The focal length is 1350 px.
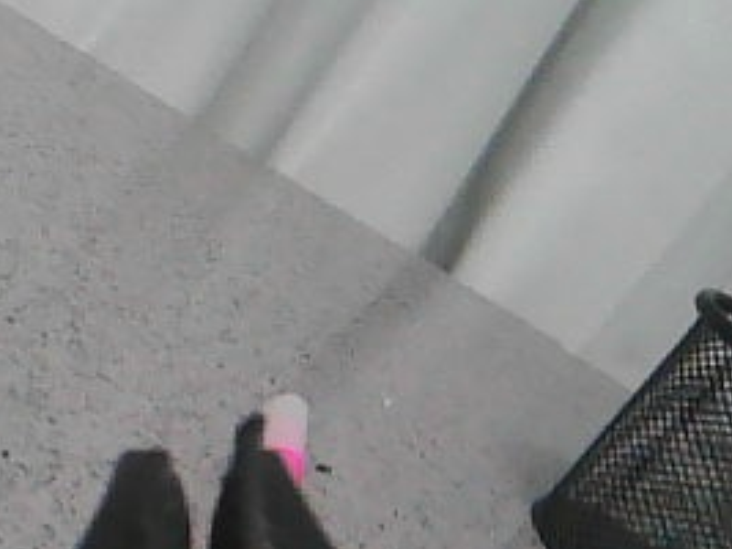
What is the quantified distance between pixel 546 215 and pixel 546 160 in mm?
28

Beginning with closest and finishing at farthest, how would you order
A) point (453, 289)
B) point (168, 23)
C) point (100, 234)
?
point (100, 234), point (168, 23), point (453, 289)

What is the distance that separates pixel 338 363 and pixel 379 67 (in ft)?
0.653

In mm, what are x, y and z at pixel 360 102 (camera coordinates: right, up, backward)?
(-2, 82, -644)

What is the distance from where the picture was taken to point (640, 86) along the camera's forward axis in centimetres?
66.8

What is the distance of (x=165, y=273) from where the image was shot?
0.454 metres

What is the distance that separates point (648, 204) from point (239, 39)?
219mm

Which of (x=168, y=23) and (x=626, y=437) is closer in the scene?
(x=626, y=437)

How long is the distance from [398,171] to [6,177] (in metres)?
0.268

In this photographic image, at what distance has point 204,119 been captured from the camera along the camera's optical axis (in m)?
0.646

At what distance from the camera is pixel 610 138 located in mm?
677

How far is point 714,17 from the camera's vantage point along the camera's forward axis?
2.151ft

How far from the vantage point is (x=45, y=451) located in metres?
0.314

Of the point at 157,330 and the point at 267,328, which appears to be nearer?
the point at 157,330

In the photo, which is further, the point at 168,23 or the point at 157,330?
the point at 168,23

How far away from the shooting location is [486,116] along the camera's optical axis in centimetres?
67.2

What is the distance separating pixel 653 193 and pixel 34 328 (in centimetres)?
40.1

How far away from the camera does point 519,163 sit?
0.692m

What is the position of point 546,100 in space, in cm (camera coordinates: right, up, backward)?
(9.0, 8.7, -68.6)

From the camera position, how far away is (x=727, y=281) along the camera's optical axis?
76.8cm

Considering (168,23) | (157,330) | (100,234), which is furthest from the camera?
(168,23)

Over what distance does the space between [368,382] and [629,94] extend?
0.837 feet

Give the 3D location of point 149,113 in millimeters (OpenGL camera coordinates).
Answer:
(-96, 71, -592)
